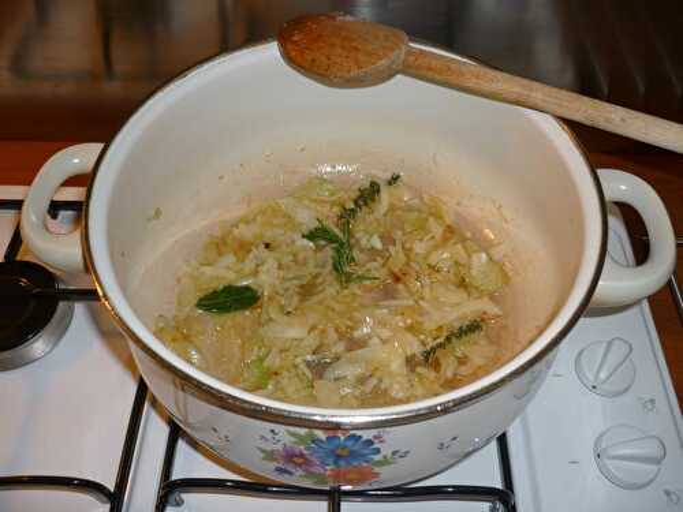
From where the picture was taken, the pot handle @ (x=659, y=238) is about 58.9cm away.
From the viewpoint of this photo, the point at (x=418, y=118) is 71.4cm away.
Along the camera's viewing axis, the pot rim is 50.8cm out.
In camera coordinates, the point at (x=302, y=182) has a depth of 76.2cm.
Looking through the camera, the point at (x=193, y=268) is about 69.9cm away.
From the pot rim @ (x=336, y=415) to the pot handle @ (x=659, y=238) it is 19.6cm.
